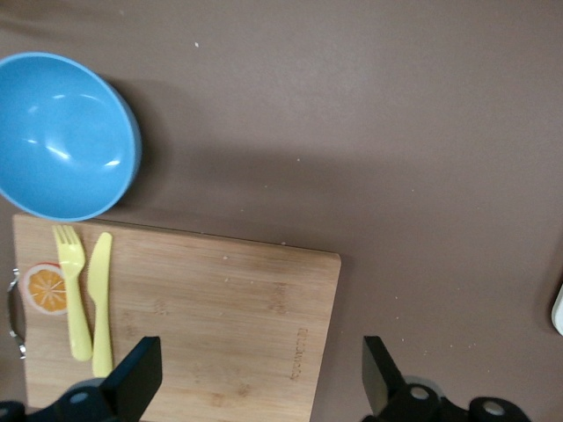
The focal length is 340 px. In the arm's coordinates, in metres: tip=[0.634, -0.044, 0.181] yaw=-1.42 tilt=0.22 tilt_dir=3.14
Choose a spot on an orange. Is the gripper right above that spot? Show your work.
Orange: pixel (44, 281)
Where the gripper would land: (280, 220)
Offset right in the image: about -0.244 m
Offset up in the image: about -0.058 m
Image right, in the arm's axes = (cos(yaw), sin(yaw)) = (cos(-1.42), sin(-1.42)) = (0.150, -0.989)
Image up, in the arm's axes = (-sin(yaw), cos(yaw)) = (0.989, 0.150)
Move = offset right * image right + offset up * image up = -0.244 * (0.150, -0.989) + (-0.058) * (0.989, 0.150) = (-0.094, 0.233) m
New position = tip + move = (0.634, -0.044) + (-0.094, 0.233) = (0.540, 0.189) m
Length of the move = sqrt((-0.094)^2 + 0.233^2) = 0.251 m
Lined up (within 0.02 m)? 0.251 >= 0.02, so no
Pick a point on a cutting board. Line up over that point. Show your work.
Cutting board: pixel (239, 309)
Where the gripper would land: (280, 220)
Offset right in the image: about -0.043 m
Offset up in the image: about -0.093 m
Image right, in the arm's axes = (cos(yaw), sin(yaw)) = (cos(-1.42), sin(-1.42)) = (0.150, -0.989)
Image up, in the arm's axes = (-sin(yaw), cos(yaw)) = (0.989, 0.150)
Move = offset right * image right + offset up * image up = -0.043 * (0.150, -0.989) + (-0.093) * (0.989, 0.150) = (-0.098, 0.029) m
New position = tip + move = (0.634, -0.044) + (-0.098, 0.029) = (0.536, -0.015) m
Length of the move = sqrt((-0.098)^2 + 0.029^2) = 0.102 m
Already lined up (within 0.02 m)? 0.102 >= 0.02, so no
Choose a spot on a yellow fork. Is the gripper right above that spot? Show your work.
Yellow fork: pixel (69, 246)
Where the gripper would land: (280, 220)
Offset right in the image: about -0.210 m
Offset up in the image: about -0.019 m
Image right, in the arm's axes = (cos(yaw), sin(yaw)) = (cos(-1.42), sin(-1.42)) = (0.150, -0.989)
Image up, in the arm's axes = (-sin(yaw), cos(yaw)) = (0.989, 0.150)
Move = offset right * image right + offset up * image up = -0.210 * (0.150, -0.989) + (-0.019) * (0.989, 0.150) = (-0.050, 0.205) m
New position = tip + move = (0.634, -0.044) + (-0.050, 0.205) = (0.584, 0.161) m
Length of the move = sqrt((-0.050)^2 + 0.205^2) = 0.211 m
Lined up (within 0.02 m)? 0.211 >= 0.02, so no
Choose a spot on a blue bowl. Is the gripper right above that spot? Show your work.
Blue bowl: pixel (71, 138)
Where the gripper would land: (280, 220)
Offset right in the image: about -0.193 m
Offset up in the image: about 0.086 m
Image right, in the arm's axes = (cos(yaw), sin(yaw)) = (cos(-1.42), sin(-1.42)) = (0.150, -0.989)
Image up, in the arm's axes = (-sin(yaw), cos(yaw)) = (0.989, 0.150)
Move = offset right * image right + offset up * image up = -0.193 * (0.150, -0.989) + 0.086 * (0.989, 0.150) = (0.056, 0.204) m
New position = tip + move = (0.634, -0.044) + (0.056, 0.204) = (0.690, 0.160) m
Length of the move = sqrt(0.056^2 + 0.204^2) = 0.212 m
Lined up (within 0.02 m)? 0.212 >= 0.02, so no
